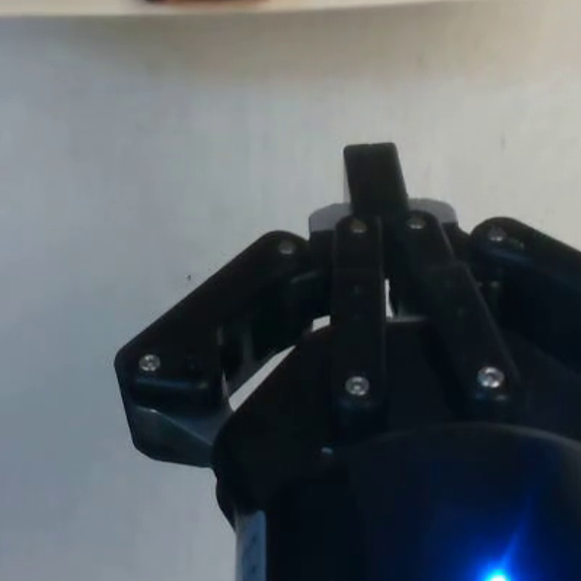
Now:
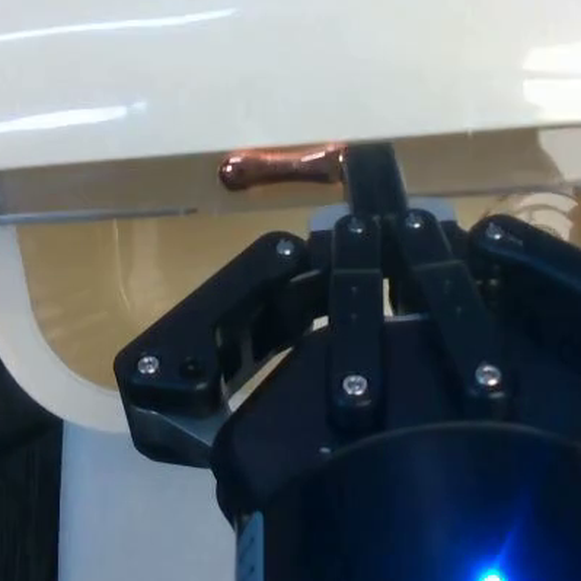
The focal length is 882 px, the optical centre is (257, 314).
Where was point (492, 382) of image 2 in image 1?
moved
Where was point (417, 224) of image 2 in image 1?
moved
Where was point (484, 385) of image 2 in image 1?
moved
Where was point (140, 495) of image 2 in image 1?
out of view
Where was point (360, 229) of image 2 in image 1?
moved
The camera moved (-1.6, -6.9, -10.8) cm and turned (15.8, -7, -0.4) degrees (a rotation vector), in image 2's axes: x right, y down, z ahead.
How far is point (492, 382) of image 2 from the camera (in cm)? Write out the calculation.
In image 1: it moved, so can't triangulate
Depth by eye ≈ 13.6 cm
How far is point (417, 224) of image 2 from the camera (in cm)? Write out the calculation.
In image 1: it moved, so can't triangulate
Depth by eye ≈ 17.9 cm
